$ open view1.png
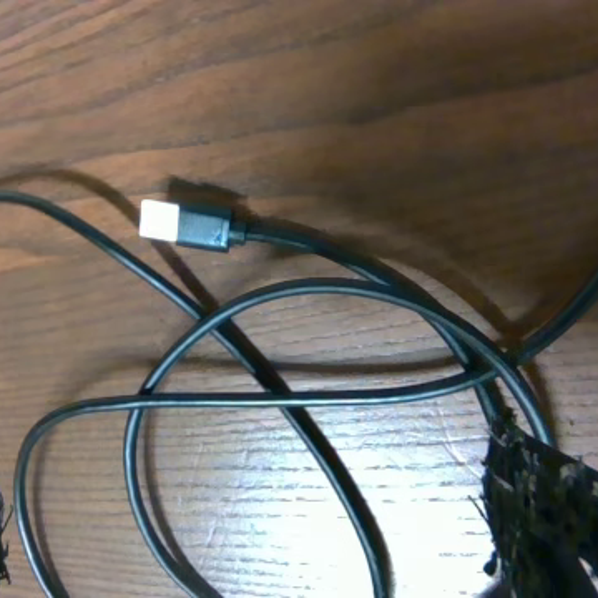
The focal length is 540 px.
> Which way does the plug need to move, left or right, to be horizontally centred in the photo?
right
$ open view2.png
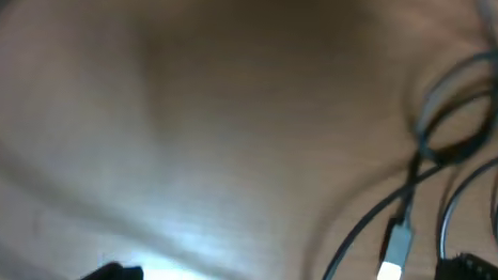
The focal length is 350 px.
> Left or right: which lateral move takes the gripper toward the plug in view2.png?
right
